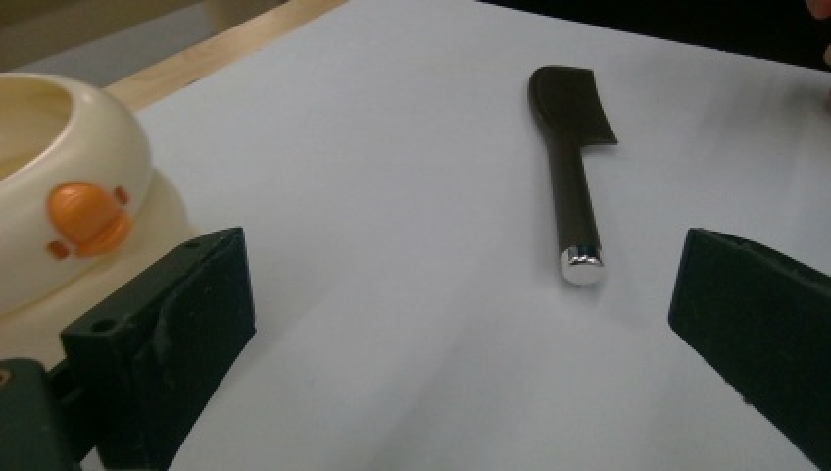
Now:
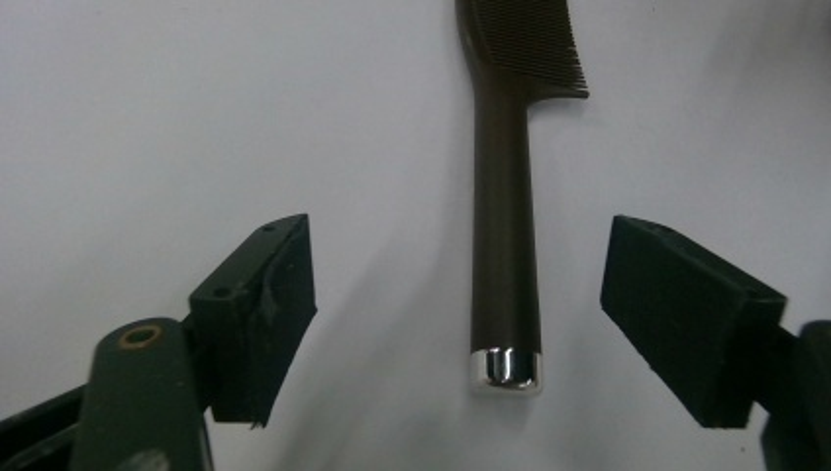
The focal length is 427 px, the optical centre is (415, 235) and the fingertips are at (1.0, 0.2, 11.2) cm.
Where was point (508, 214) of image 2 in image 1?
[575, 192]
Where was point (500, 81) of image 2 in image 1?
[562, 133]
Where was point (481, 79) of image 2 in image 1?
[549, 134]
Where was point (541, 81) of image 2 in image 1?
[587, 134]
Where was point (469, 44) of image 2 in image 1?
[539, 117]
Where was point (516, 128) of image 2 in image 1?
[574, 154]
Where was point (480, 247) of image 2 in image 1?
[559, 206]
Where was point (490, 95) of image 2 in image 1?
[556, 140]
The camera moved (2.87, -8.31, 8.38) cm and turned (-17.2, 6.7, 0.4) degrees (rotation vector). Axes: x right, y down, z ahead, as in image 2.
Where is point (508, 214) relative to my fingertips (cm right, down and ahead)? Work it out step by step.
Match in image 1: (575, 192)
Lens distortion: small
With the camera's turn undone = (575, 192) rotated by (17.2, -6.7, -0.4) degrees = (529, 57)
Parallax in y = 57 - 214 = -157 px
Pixels from centre = 57 - 235 = -178 px
Depth = (focal length × move down - pixels from centre × move ahead) / parallax = (427 × (-8.31) - (-178) × 8.38) / (-157) = (-3548.37 - (-1491.64)) / (-157) = -2056.73 / (-157) = 13.1 cm
Right of the camera = (x - centre x) × depth / focal length = (508 - 415) × 13.1 / 427 = 2.9 cm
Down from the camera = (y - centre y) × depth / focal length = (214 - 235) × 13.1 / 427 = -0.6 cm
From the fingertips = (right, down, depth) - fingertips = (2.9, -0.6, 13.1) - (1.0, 0.2, 11.2) = (1.9, -0.8, 1.9) cm
Between the fingers? no
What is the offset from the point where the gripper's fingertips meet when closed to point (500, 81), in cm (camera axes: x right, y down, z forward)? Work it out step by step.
Match in image 1: (562, 133)
Lens distortion: small
With the camera's turn undone = (562, 133) rotated by (17.2, -6.7, -0.4) degrees = (521, -12)
Parallax in y = -12 - 81 = -93 px
Pixels from centre = -12 - 235 = -247 px
Depth = (focal length × move down - pixels from centre × move ahead) / parallax = (427 × (-8.31) - (-247) × 8.38) / (-93) = (-3548.37 - (-2069.86)) / (-93) = -1478.51 / (-93) = 15.9 cm
Right of the camera = (x - centre x) × depth / focal length = (500 - 415) × 15.9 / 427 = 3.2 cm
Down from the camera = (y - centre y) × depth / focal length = (81 - 235) × 15.9 / 427 = -5.7 cm
From the fingertips = (right, down, depth) - fingertips = (3.2, -5.7, 15.9) - (1.0, 0.2, 11.2) = (2.2, -5.9, 4.7) cm
Between the fingers? no
